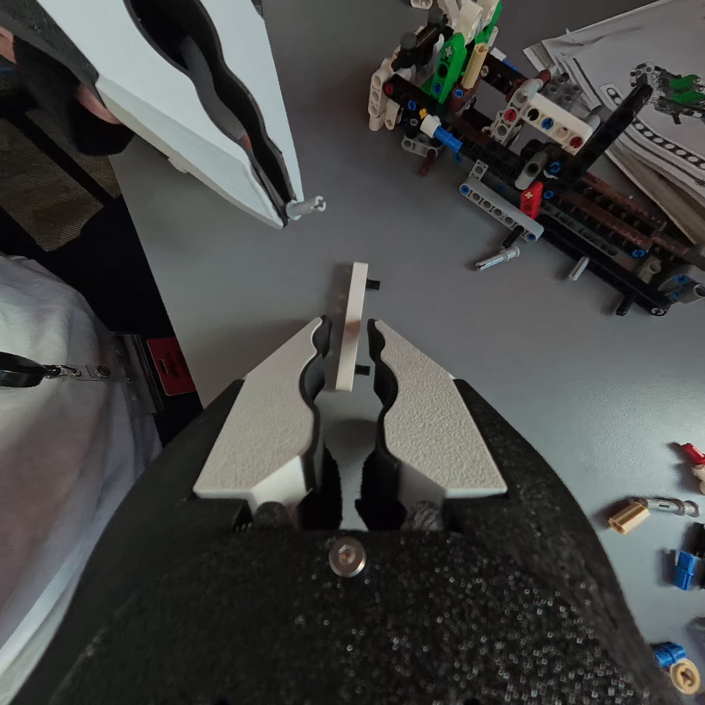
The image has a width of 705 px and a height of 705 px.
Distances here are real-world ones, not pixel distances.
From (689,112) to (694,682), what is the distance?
0.317 m

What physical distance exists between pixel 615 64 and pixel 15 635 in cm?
49.8

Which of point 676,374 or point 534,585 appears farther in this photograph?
point 676,374

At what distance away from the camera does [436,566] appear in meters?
0.048

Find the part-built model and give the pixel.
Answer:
(515, 133)

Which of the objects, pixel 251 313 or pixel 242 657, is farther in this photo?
pixel 251 313

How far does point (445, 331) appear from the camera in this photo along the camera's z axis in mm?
163

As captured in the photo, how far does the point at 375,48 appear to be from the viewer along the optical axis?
20.5 centimetres

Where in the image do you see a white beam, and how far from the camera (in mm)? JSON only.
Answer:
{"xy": [353, 305], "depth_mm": 158}

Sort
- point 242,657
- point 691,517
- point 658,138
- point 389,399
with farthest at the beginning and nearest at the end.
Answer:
point 658,138 → point 691,517 → point 389,399 → point 242,657

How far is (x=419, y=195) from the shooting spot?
0.594 feet

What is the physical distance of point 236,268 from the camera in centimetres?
16.5

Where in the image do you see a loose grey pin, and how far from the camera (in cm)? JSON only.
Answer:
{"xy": [498, 258], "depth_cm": 16.8}

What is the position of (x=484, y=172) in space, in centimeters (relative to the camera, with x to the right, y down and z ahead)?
(7.7, -10.5, 17.1)

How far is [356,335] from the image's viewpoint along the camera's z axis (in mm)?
155

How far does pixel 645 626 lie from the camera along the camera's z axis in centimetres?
13.5

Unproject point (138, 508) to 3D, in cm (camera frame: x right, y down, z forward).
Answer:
(-4.4, 3.2, 6.0)

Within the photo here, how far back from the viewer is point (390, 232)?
0.175 m

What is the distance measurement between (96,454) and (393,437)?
8.90 inches

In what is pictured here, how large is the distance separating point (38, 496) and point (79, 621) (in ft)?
0.583
